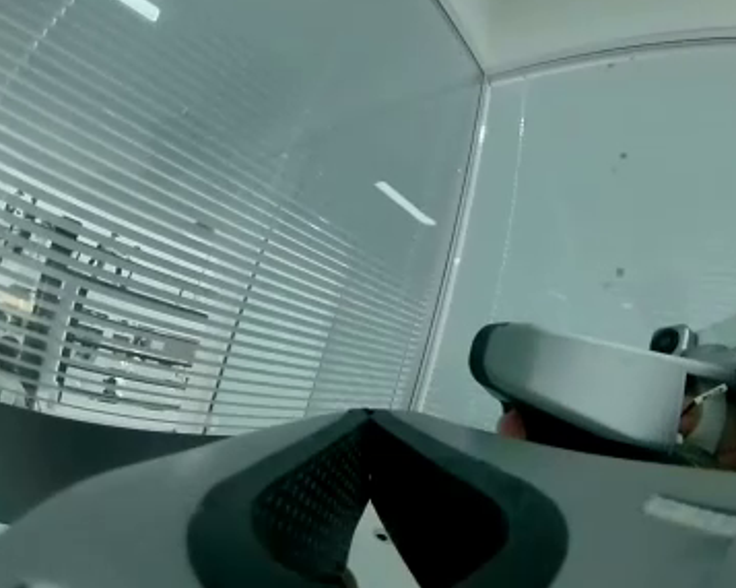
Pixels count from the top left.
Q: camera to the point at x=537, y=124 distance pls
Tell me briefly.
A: 86.4 cm.
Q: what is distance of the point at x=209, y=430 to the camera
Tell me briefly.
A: Its depth is about 48.5 cm.
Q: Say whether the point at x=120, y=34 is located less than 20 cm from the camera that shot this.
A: nope
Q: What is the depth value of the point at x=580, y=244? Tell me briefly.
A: That's 72.1 cm.
